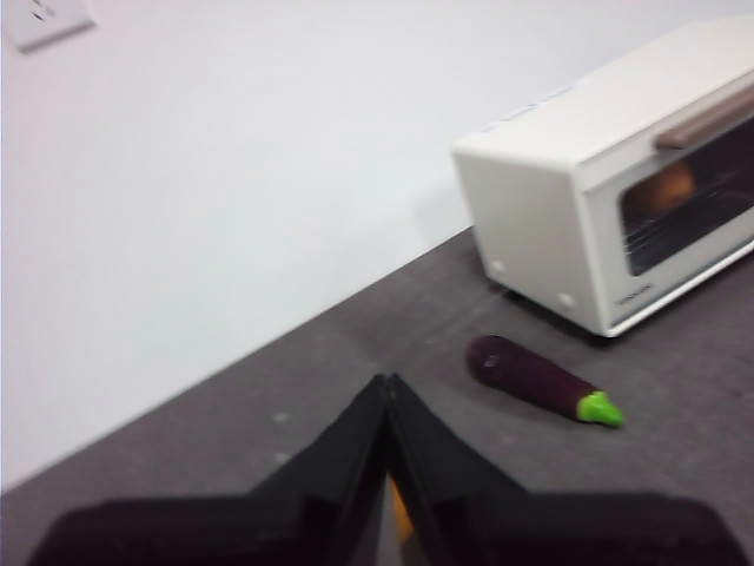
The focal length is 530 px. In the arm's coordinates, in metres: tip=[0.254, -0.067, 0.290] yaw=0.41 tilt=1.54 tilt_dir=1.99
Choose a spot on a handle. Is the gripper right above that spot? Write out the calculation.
Handle: pixel (736, 106)
Where the gripper would land: below the image
Error right in the image ≈ 0.276 m
Error up in the image ≈ 0.348 m
Image right, in the arm's axes = (cos(yaw), sin(yaw)) = (cos(0.41), sin(0.41)) = (0.917, 0.399)
Image up, in the arm's axes = (-sin(yaw), cos(yaw)) = (-0.399, 0.917)
Move = error right * image right + error up * image up = 0.276 * (0.917, 0.399) + 0.348 * (-0.399, 0.917) = (0.114, 0.429) m
Target = tip + move = (0.254, -0.067) + (0.114, 0.429) = (0.368, 0.362) m
Length of the move = sqrt(0.114^2 + 0.429^2) = 0.444 m
Lined up (within 0.02 m)? 0.444 >= 0.02, so no
